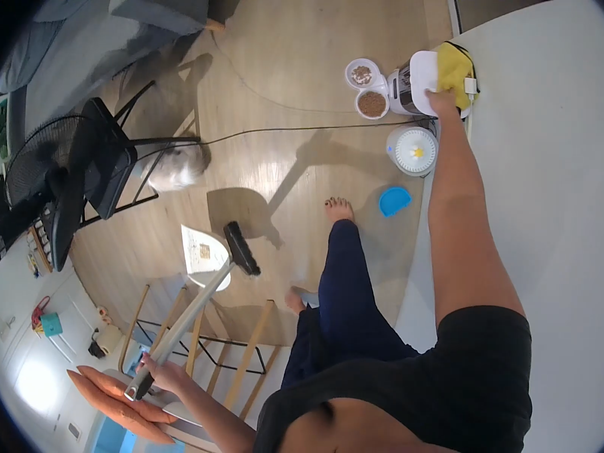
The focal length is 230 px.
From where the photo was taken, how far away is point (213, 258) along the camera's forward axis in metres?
0.949

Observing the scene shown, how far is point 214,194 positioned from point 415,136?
35.96 inches

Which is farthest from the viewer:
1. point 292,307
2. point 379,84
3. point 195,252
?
point 292,307

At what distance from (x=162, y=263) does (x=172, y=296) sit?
0.300 m

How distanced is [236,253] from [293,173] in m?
0.416

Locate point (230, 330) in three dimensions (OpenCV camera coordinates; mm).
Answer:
(-533, 758, 1525)

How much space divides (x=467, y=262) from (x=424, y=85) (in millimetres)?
488

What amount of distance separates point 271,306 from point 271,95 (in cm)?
114.8

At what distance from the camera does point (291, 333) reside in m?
1.424

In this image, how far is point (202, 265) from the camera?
95.9cm

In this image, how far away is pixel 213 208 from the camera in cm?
110.5

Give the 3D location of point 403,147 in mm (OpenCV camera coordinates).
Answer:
(359, -286, 743)

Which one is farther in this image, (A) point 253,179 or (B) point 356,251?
(A) point 253,179

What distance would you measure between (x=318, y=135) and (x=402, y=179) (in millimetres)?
391

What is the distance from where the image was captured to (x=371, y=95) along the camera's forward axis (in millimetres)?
759

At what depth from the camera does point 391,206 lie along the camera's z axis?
36.78 inches

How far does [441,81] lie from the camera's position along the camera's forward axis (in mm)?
408

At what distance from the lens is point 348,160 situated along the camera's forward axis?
91.6 centimetres

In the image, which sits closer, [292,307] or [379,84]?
[379,84]

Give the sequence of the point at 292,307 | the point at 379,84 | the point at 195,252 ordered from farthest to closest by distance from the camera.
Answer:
the point at 292,307
the point at 195,252
the point at 379,84

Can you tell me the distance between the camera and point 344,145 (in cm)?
89.3

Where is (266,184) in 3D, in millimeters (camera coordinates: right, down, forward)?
(-159, -185, 1011)
